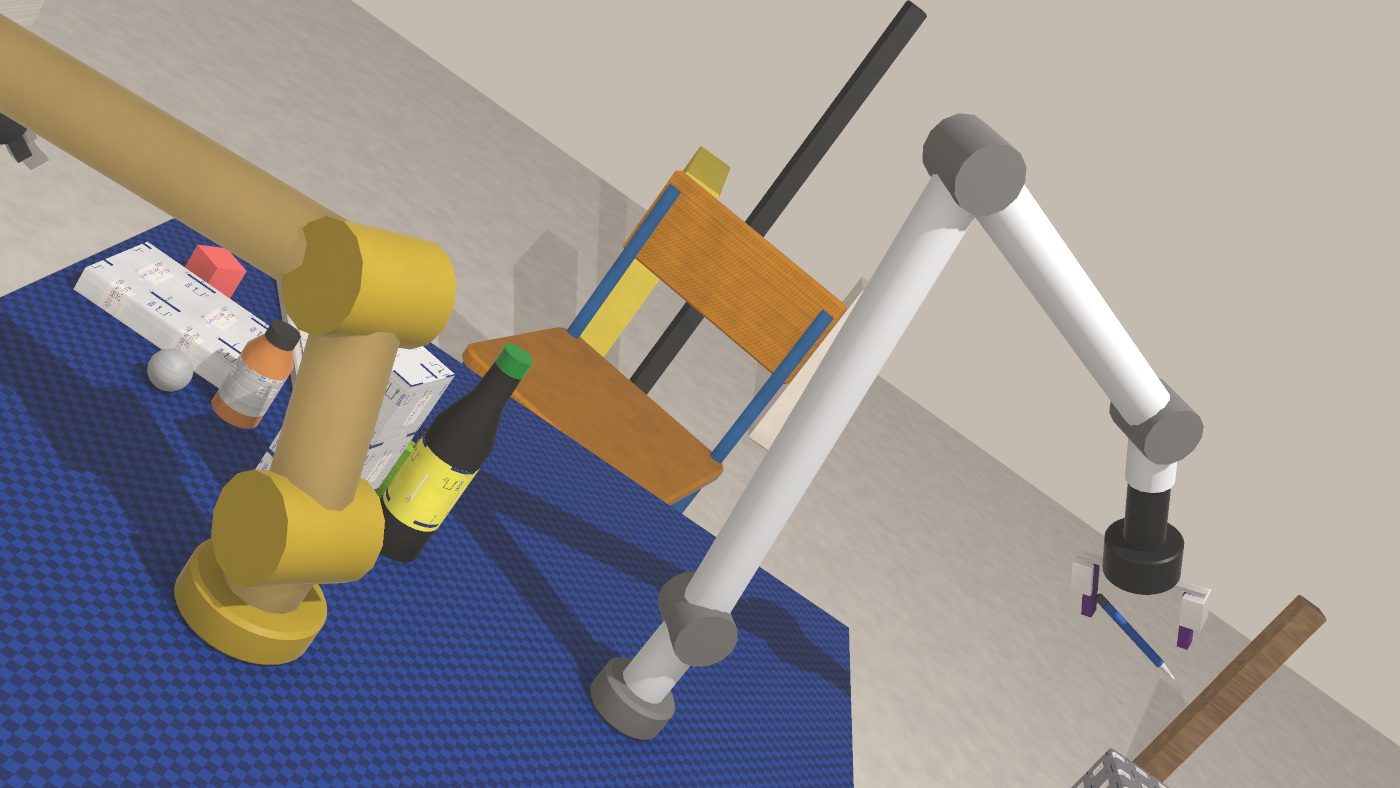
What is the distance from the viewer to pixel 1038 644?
4.432m

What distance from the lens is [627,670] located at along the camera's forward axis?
1.303 meters

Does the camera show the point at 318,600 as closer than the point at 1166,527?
Yes

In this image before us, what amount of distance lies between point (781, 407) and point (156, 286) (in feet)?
9.917

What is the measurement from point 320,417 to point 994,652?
339.7cm

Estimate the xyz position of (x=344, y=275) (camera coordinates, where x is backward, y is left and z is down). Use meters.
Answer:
(-0.996, 0.256, -0.085)

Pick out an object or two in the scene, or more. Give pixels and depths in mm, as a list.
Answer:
- ball (170, 369): 1266 mm
- cube (216, 268): 1458 mm

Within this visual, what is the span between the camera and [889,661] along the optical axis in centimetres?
360.4

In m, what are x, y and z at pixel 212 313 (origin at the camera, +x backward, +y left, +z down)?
(-1.402, 0.494, -0.082)

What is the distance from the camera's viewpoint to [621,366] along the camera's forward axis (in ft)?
13.635

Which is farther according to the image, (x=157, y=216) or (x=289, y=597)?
(x=157, y=216)

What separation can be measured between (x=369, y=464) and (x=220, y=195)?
0.271m

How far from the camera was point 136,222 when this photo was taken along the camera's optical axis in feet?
9.951

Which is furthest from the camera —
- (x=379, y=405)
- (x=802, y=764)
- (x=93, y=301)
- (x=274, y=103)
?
(x=274, y=103)

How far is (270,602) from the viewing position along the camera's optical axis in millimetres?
1061

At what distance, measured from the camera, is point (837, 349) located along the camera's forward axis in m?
1.158

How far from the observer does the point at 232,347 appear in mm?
1372

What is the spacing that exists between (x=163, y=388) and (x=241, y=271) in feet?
0.811
